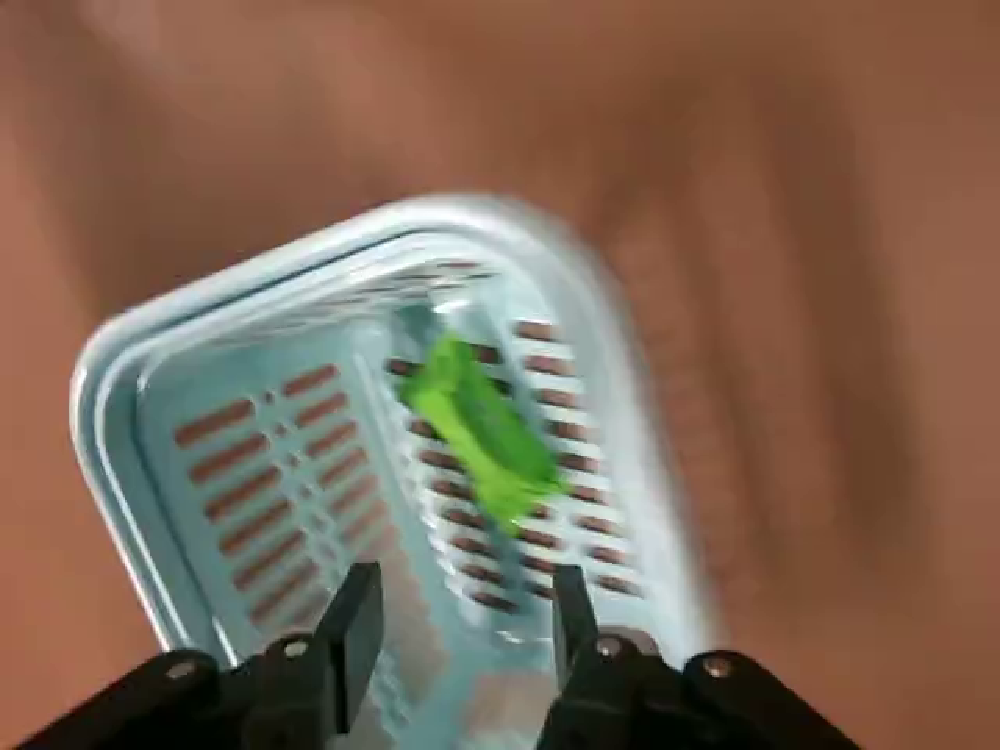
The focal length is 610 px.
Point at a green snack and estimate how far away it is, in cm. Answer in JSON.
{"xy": [511, 469], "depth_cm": 34.3}
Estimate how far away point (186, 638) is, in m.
0.255
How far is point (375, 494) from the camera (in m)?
0.377
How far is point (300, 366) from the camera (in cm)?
33.7
